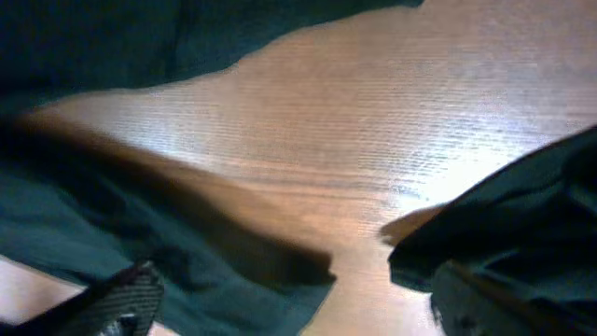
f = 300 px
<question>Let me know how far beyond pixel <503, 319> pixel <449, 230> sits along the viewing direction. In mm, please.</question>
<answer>138</answer>
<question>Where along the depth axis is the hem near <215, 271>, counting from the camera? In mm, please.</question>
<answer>233</answer>
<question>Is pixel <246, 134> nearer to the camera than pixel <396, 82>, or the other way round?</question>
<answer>pixel <396, 82></answer>
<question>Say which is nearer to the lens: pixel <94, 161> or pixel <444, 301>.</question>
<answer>pixel <444, 301></answer>
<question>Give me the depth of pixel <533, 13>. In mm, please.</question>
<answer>141</answer>
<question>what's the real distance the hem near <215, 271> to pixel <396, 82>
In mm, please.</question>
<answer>186</answer>
